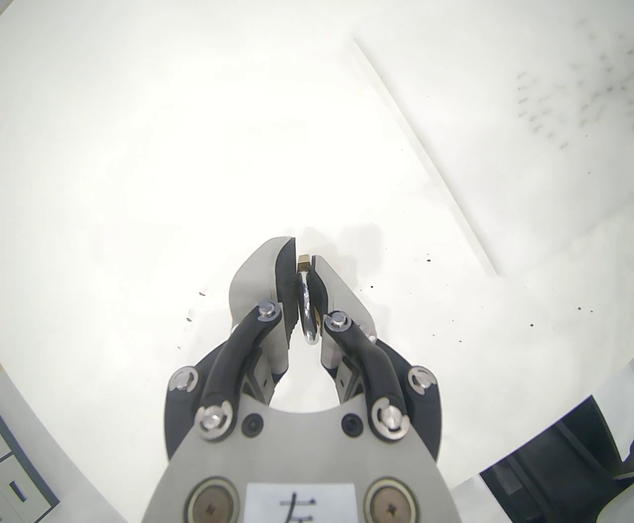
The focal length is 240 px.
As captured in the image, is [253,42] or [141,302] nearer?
[253,42]

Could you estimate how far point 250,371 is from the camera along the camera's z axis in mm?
79

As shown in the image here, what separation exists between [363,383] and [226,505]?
0.147 ft

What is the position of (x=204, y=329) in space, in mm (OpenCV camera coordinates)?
(-83, 54, 187)

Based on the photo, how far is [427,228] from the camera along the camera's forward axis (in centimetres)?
16.6

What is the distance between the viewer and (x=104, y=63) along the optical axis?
0.170 m

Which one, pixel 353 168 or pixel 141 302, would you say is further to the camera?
pixel 141 302

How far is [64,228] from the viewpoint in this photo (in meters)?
0.187

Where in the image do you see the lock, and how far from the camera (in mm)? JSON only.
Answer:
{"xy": [305, 303], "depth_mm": 119}

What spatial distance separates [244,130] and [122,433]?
0.939ft

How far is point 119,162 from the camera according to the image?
0.177 m

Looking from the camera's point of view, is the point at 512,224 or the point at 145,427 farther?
the point at 145,427

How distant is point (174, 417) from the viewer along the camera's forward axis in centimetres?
6.5

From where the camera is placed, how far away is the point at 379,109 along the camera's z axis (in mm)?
159

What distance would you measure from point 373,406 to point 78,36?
12.91 inches

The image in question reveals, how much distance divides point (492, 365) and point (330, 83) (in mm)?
240

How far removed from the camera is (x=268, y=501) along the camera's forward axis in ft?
0.152

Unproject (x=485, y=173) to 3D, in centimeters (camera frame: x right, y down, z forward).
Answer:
(12.2, -6.1, 15.7)
